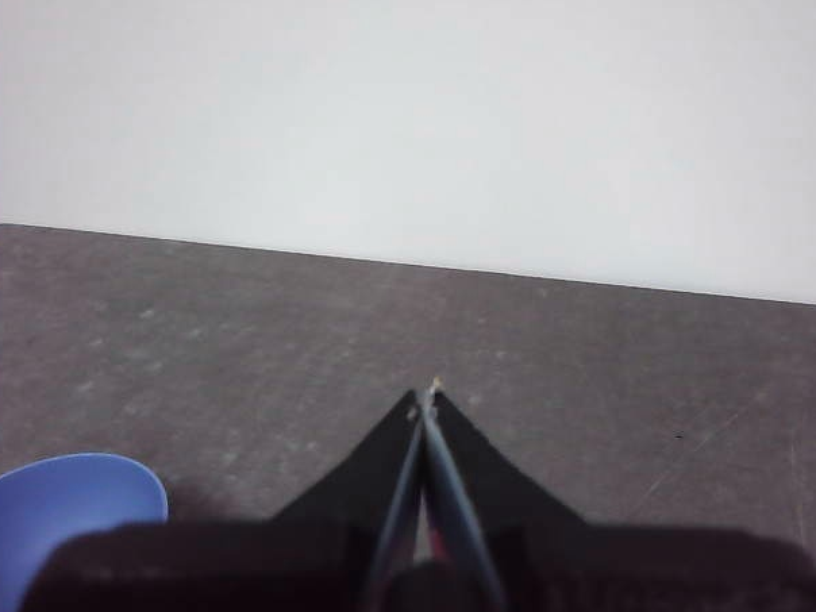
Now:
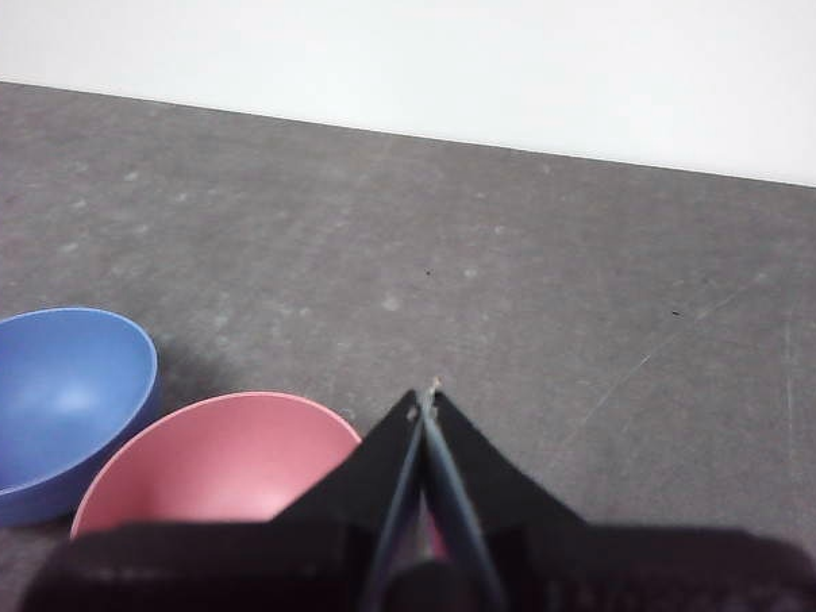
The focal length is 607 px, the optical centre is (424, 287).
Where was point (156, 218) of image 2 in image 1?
[169, 354]
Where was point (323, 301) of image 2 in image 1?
[330, 434]
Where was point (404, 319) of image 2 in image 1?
hidden
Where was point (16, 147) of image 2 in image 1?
[39, 289]
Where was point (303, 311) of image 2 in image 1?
[310, 445]
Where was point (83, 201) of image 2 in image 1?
[100, 340]
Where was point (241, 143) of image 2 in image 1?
[252, 278]
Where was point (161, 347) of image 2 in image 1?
[171, 488]
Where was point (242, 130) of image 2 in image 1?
[254, 264]
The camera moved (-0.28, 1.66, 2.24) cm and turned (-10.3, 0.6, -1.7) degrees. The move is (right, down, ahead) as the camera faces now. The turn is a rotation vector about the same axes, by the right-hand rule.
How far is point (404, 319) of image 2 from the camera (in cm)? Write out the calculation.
Match in image 1: hidden, so can't triangulate
Estimated depth ≈ 52.2 cm
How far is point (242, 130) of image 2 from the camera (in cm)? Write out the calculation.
Match in image 1: (254, 264)
Lens distortion: small
With the camera's turn undone = (254, 264) rotated by (10.3, -0.6, 1.7) degrees = (245, 147)
Parallax in y = 147 − 130 = 17 px
Pixels from centre = 147 − 287 = -140 px
Depth = (focal length × move down − pixels from centre × move ahead) / parallax = (607 × 1.66 − (-140) × 2.24) / 17 = (1007.62 − (-313.6)) / 17 = 1321.22 / 17 = 77.7 cm
